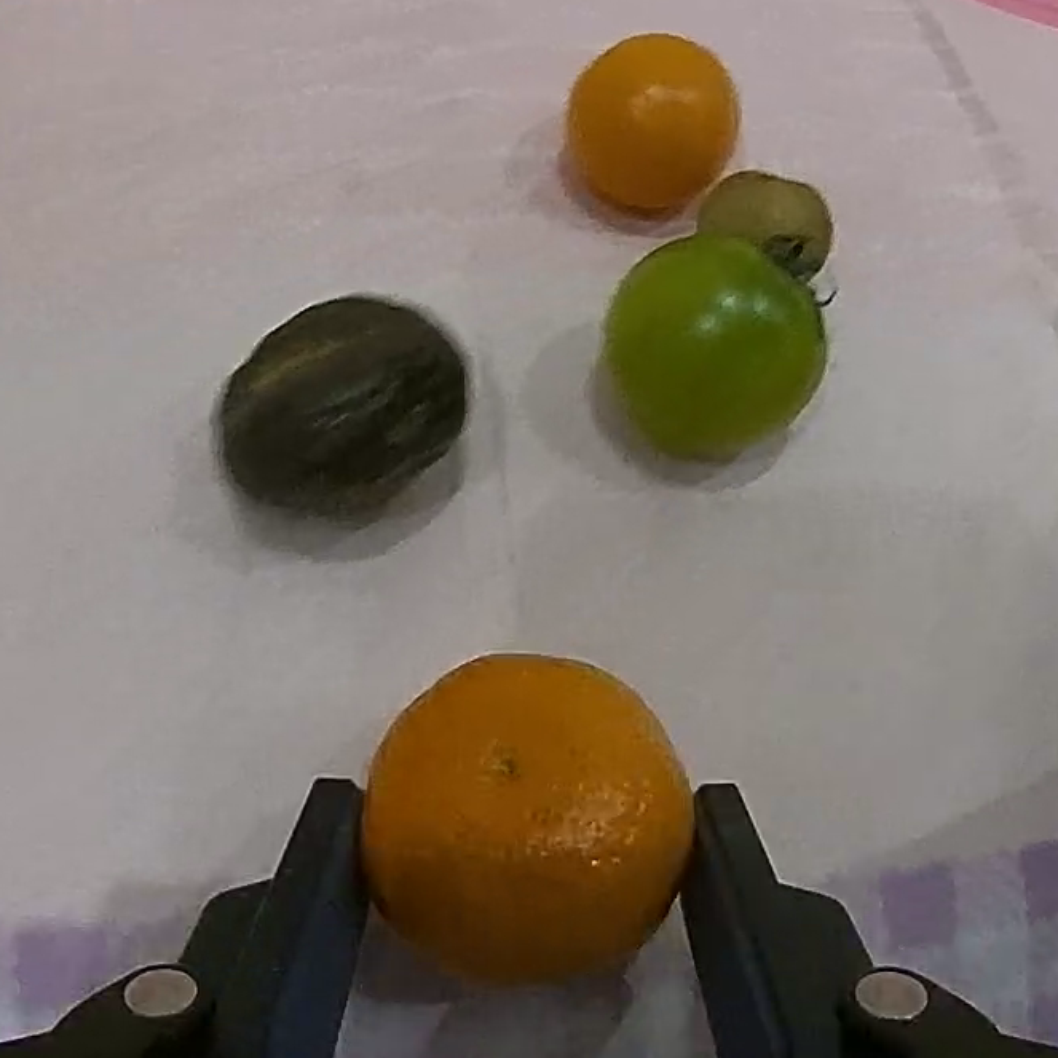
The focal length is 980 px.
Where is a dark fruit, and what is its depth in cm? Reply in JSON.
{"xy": [342, 409], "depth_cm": 13.1}
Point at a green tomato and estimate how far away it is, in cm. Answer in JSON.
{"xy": [714, 348], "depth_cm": 14.3}
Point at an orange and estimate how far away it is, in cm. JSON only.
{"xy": [529, 819], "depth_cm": 10.0}
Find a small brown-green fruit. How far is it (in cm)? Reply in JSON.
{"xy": [769, 214], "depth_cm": 16.3}
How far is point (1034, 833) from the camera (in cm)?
14.2
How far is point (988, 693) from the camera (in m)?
0.152
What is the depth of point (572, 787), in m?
0.102
